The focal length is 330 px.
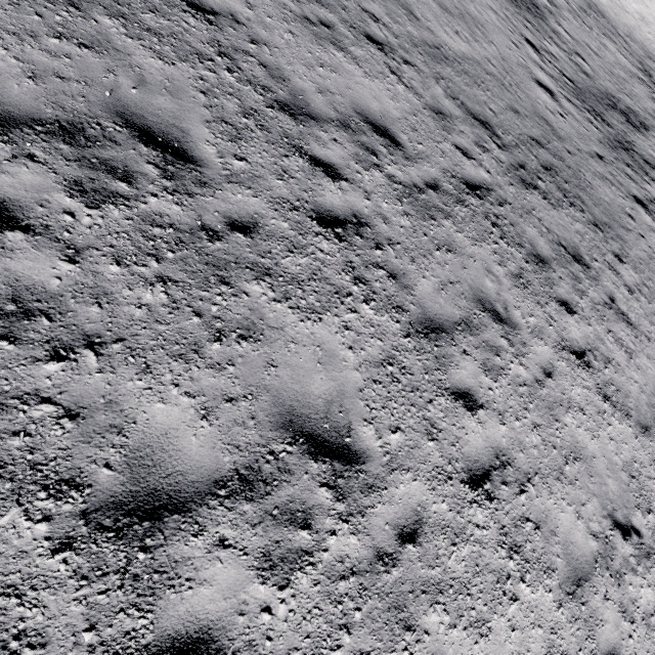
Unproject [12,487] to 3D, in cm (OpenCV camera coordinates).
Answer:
(-228, 116, 237)

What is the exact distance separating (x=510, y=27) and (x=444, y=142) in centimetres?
1079

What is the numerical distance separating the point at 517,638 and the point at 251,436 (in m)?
4.08

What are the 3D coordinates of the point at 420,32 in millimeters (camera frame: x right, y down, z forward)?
(2523, -8044, 8922)

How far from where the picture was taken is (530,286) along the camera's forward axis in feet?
22.0

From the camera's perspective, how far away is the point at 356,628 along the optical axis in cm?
316

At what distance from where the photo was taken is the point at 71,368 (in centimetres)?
278

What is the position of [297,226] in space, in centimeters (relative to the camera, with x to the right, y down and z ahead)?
(-41, -138, 448)

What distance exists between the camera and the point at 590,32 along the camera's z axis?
2053 cm

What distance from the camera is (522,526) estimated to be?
451 cm

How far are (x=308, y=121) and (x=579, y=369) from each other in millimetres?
6869

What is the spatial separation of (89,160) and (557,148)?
1254cm

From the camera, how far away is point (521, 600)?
4.12 m

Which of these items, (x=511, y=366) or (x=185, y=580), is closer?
(x=185, y=580)

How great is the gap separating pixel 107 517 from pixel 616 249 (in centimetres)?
1274

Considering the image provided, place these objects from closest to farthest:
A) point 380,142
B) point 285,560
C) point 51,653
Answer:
1. point 51,653
2. point 285,560
3. point 380,142

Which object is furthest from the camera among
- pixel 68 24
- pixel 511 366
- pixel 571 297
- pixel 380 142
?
pixel 571 297

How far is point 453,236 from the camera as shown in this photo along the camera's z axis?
609 cm

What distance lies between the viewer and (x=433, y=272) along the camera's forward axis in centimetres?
545

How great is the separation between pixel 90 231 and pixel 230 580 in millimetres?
3502

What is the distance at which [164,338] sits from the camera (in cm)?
320

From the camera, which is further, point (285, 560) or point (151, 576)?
point (285, 560)
